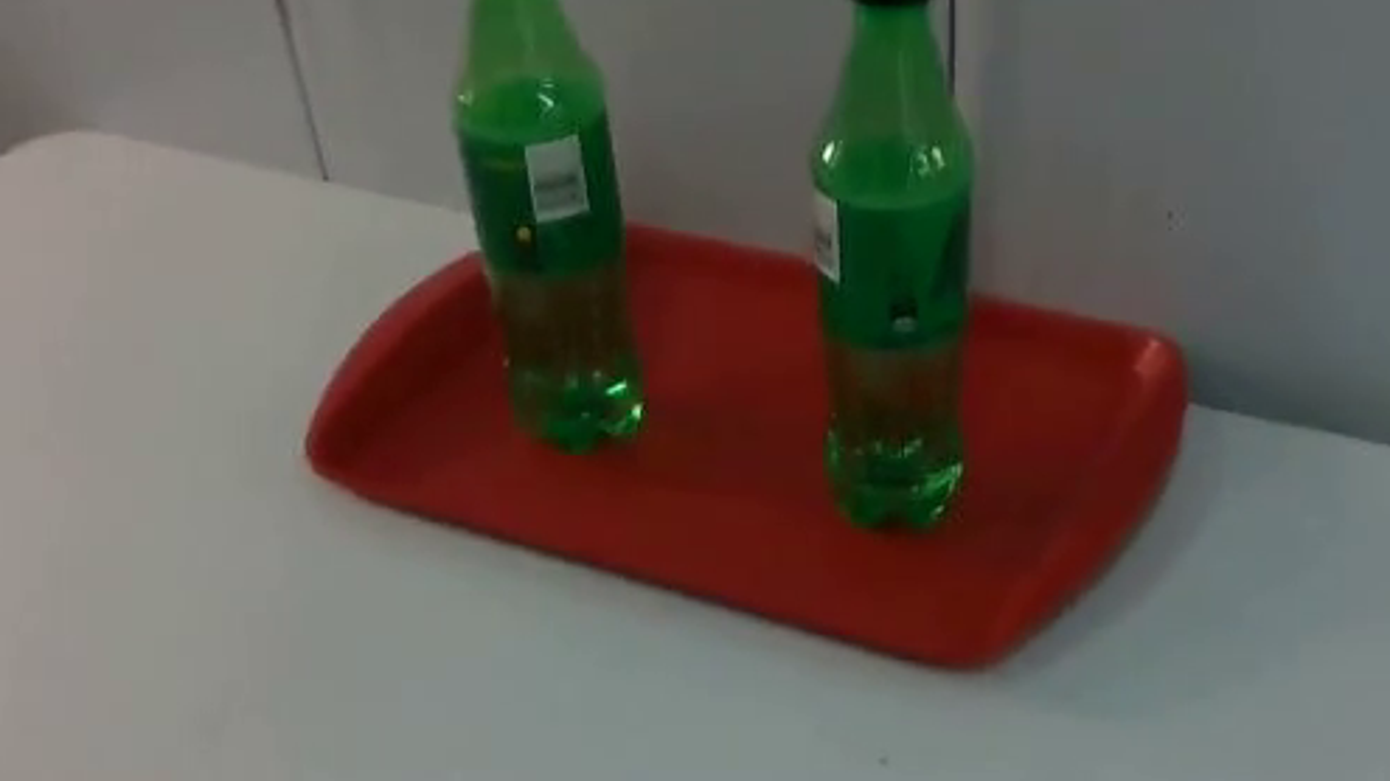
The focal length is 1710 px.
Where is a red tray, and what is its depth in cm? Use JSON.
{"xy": [714, 507], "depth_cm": 75.7}
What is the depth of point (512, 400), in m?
0.823
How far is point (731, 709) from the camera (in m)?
0.662
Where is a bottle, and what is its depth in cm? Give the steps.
Pixel: (534, 139)
Edges: (470, 191), (612, 170)
Size in the image = sqrt((612 - 470)^2 + (191 - 170)^2) = 144 px
True size: about 5.9 cm
Depth = focal length * true size / size in the image = 1710 * 5.9 / 144 = 70.1 cm
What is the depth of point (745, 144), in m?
0.863
